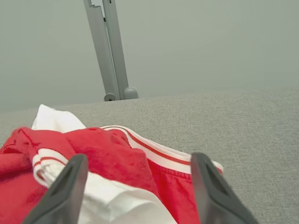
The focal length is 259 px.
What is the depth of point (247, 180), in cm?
24.5
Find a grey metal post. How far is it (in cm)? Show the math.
Location: (103, 26)
Edge pixels: (90, 28), (118, 22)
Apparent size = √((118 − 90)² + (28 − 22)²) = 29 px
True size ≈ 7.3 cm
Depth = focal length × true size ÷ apparent size = 259 × 7.3 ÷ 29 = 65.2 cm
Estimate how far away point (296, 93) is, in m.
0.378
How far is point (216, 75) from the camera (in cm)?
70.5
